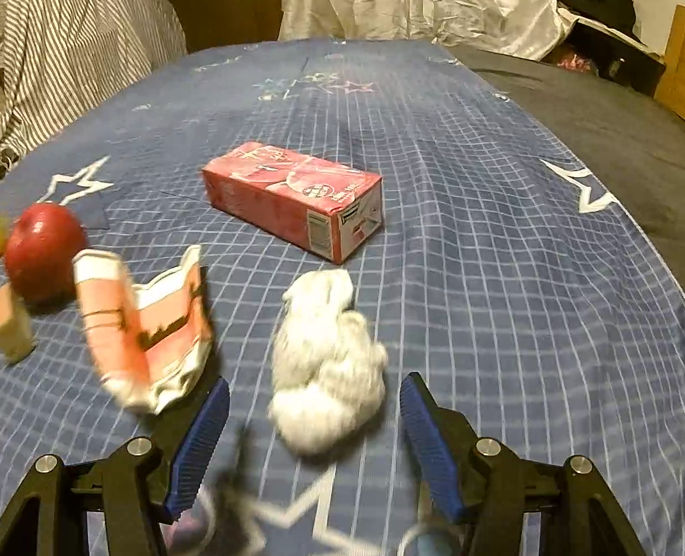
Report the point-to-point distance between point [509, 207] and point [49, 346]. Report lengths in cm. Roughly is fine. about 32 cm
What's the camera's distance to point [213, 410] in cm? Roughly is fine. about 9 cm
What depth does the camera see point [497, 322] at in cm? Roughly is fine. about 16 cm
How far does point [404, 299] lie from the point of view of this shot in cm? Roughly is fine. about 17 cm
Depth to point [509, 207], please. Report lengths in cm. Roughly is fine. about 23 cm
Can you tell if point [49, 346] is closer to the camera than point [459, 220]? yep
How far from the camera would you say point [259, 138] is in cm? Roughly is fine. about 32 cm
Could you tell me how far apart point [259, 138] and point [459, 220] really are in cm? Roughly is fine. about 22 cm
